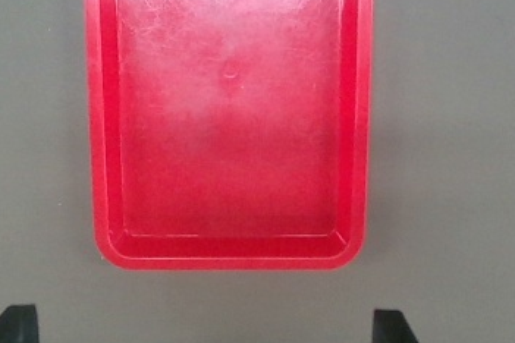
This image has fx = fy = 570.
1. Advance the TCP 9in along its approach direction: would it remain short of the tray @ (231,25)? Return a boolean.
True
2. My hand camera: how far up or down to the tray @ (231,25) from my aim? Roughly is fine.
You need 4in up.
